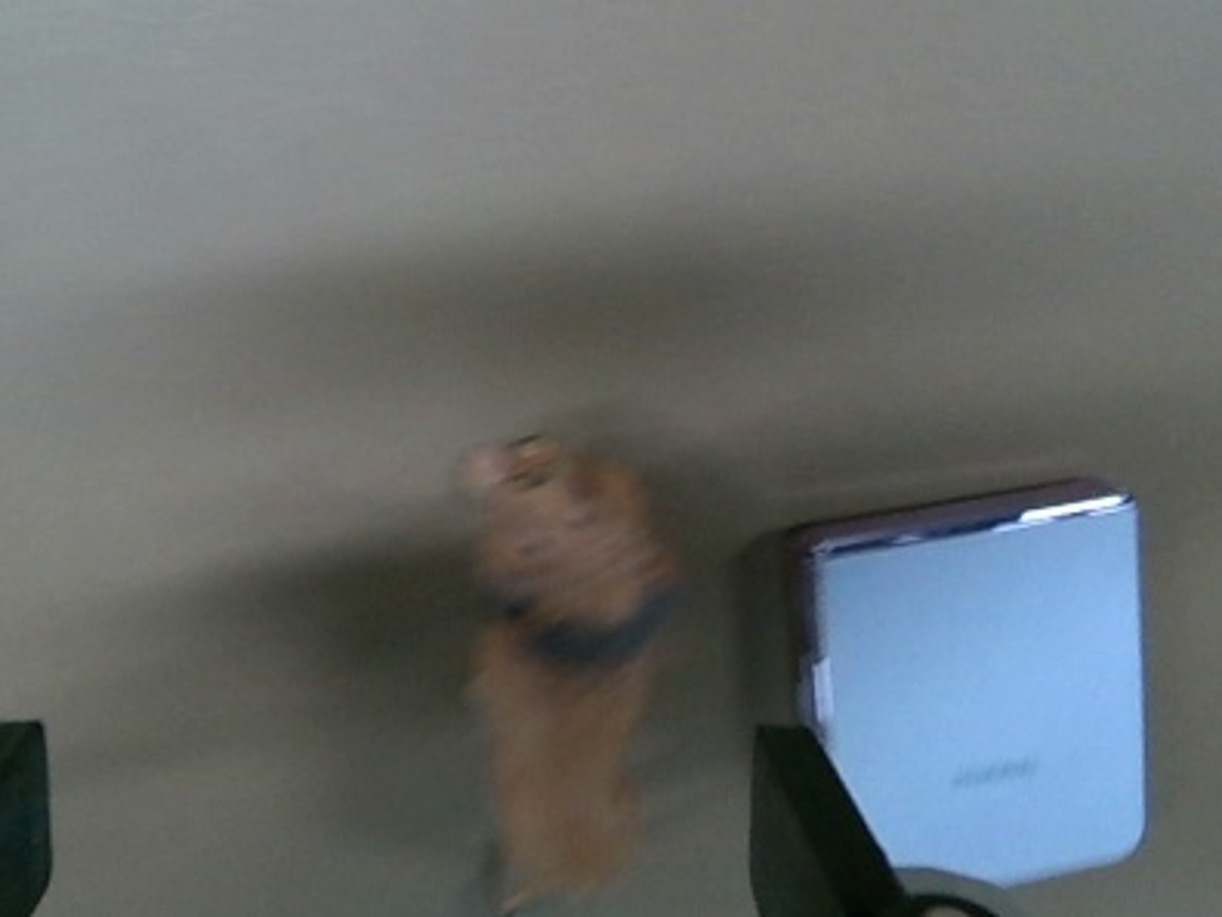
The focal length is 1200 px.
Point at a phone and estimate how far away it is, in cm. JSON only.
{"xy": [951, 643], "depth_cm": 25.5}
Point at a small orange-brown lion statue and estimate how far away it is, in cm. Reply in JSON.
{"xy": [581, 582], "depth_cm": 20.6}
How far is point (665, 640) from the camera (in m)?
0.264
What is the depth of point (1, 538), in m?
0.248
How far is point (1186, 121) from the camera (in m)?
0.257
